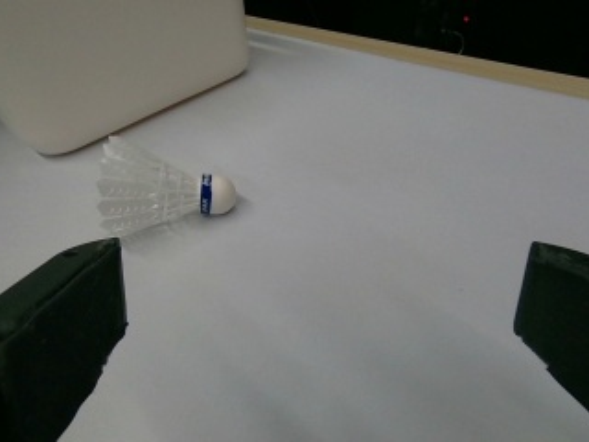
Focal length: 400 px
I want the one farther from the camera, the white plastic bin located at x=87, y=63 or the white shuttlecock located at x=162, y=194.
The white plastic bin, it's more distant.
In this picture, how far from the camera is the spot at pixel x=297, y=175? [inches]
Depth: 11 in.
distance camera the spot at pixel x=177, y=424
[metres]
I'd estimate 0.16 m.
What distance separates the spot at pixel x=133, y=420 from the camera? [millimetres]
That's 164 mm.
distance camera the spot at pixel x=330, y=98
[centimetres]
38 cm or so.
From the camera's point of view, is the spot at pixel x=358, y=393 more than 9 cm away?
Yes
